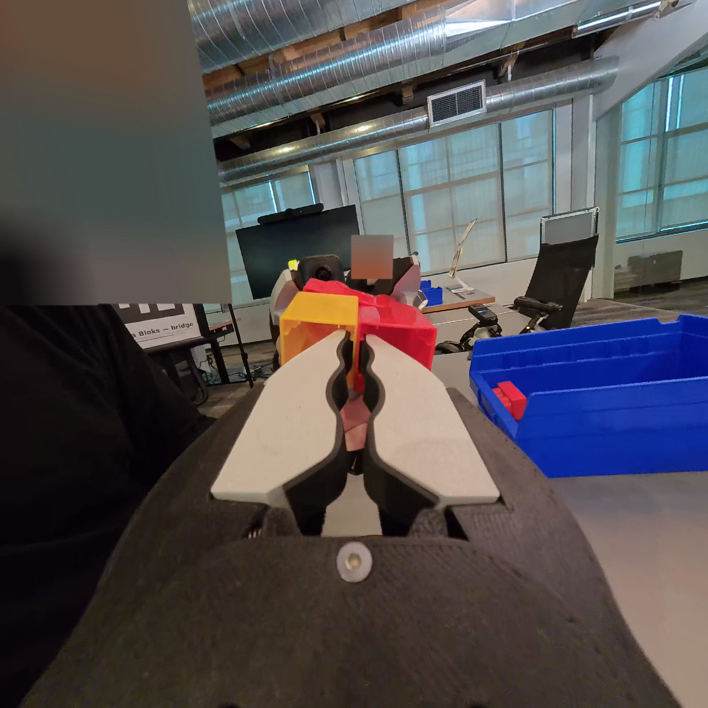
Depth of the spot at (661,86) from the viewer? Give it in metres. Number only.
3.8
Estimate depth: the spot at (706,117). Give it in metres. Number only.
3.9
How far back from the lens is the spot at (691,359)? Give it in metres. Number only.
0.4
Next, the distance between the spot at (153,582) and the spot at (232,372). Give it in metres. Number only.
4.2
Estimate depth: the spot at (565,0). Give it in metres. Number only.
2.4
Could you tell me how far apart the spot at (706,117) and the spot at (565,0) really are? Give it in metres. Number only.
3.3
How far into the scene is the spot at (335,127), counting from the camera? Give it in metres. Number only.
4.4
